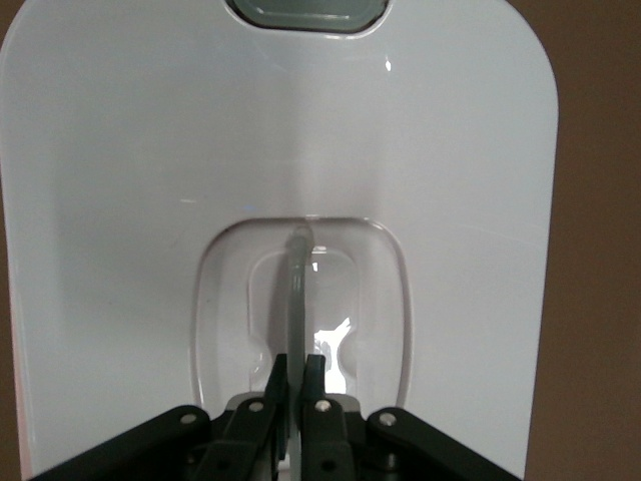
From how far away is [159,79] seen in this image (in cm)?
14.4

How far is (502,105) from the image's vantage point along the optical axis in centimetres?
16.3

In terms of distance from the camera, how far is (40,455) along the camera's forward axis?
6.46 inches

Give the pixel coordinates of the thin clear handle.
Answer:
[297,286]

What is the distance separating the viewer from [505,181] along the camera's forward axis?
0.17m

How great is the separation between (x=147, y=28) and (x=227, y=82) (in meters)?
0.03

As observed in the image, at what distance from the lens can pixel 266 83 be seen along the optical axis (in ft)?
0.49

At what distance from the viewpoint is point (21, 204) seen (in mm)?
145

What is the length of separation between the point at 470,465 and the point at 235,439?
5.7cm

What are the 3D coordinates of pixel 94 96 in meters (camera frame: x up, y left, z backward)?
(0.055, 0.085, -0.143)

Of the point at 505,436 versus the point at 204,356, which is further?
the point at 505,436

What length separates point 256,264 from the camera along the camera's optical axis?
0.518ft

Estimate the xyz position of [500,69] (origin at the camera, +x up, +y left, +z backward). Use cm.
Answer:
(7.3, -7.4, -16.1)

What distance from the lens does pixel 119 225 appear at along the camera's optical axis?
5.79 inches

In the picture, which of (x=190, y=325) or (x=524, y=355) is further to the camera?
(x=524, y=355)

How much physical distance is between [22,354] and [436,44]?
0.21 m

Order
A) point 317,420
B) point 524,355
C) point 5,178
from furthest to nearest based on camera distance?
point 524,355 → point 5,178 → point 317,420

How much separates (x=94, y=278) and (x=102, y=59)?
8.1 centimetres
